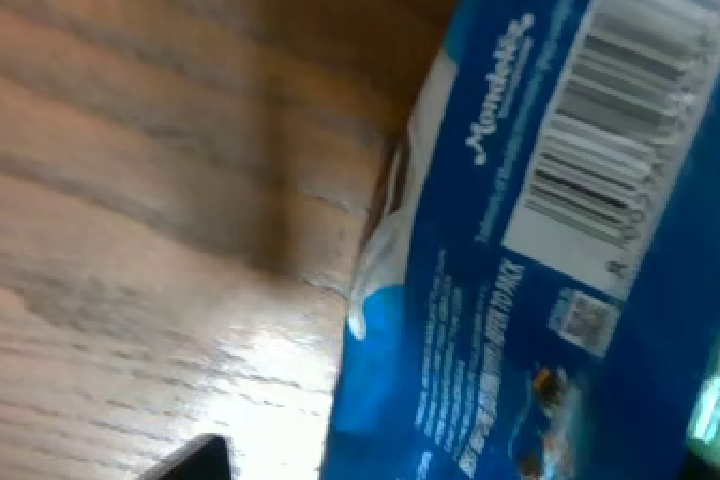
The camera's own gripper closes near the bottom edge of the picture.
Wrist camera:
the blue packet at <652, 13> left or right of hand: right
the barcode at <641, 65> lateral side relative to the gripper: right
